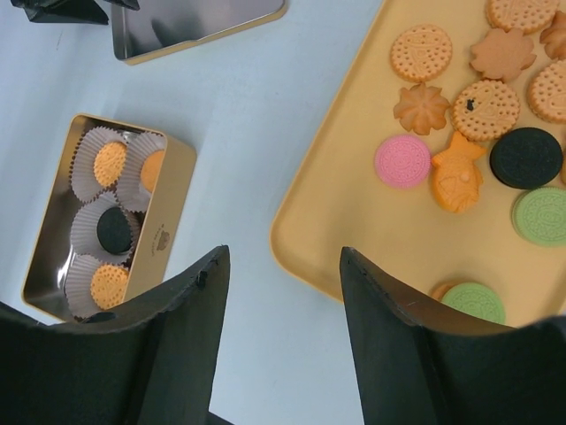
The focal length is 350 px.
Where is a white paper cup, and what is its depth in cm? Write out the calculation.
Position in the image: (85, 243)
Edges: (97, 257), (115, 197)
Span in the image = √((115 − 97)² + (257 − 197)²) = 63 px
True span ≈ 6.3 cm
Distance = focal length × true span ÷ span in the image = 350 × 6.3 ÷ 63 = 35.0 cm
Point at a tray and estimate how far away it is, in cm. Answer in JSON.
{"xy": [337, 205], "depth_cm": 29.8}
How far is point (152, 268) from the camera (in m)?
0.320
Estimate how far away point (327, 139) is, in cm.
30.5
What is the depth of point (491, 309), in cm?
24.7
